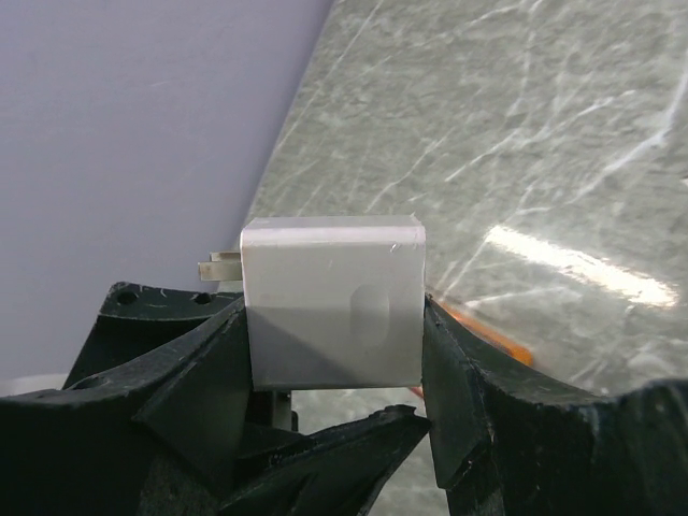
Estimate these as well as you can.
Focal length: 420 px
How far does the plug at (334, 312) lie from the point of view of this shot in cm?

Approx. 13.0 cm.

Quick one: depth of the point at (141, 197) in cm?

Approx. 59.2 cm.

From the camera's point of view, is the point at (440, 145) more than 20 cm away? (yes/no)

Yes.

